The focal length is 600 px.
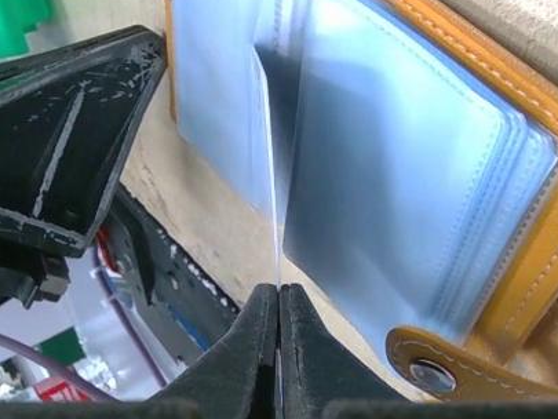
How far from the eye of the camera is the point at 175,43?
0.21 m

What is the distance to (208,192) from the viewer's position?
0.860 ft

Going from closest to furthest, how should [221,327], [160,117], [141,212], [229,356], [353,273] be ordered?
1. [229,356]
2. [353,273]
3. [160,117]
4. [221,327]
5. [141,212]

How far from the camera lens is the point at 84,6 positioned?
0.30m

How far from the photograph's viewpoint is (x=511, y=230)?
0.362ft

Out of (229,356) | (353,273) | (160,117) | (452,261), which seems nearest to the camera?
(229,356)

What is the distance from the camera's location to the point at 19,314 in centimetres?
101.6

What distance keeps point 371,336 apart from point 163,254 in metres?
0.20

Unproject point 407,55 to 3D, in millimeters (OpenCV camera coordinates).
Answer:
(25, -29, 116)

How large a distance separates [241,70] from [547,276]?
0.338 feet

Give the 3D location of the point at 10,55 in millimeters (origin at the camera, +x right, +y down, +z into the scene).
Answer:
(-147, -84, 331)

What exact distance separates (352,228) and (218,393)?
85 millimetres

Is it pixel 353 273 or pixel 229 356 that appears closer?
pixel 229 356

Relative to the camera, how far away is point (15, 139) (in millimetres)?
208

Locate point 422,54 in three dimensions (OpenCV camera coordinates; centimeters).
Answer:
(2.7, -2.9, 11.3)

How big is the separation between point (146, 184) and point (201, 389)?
0.873 feet

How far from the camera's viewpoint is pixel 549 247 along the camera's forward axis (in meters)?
0.11

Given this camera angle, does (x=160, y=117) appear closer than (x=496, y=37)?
No

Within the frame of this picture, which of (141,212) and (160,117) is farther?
(141,212)

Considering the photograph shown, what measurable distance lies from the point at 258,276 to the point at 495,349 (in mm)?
139

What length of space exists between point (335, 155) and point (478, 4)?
0.164 feet

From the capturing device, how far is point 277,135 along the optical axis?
0.17 m

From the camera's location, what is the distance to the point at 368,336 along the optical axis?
17.2 cm
